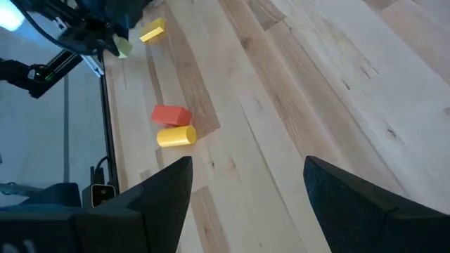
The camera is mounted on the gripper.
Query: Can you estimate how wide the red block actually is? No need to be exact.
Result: Around 3 cm.
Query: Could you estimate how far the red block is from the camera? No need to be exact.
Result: Around 37 cm.
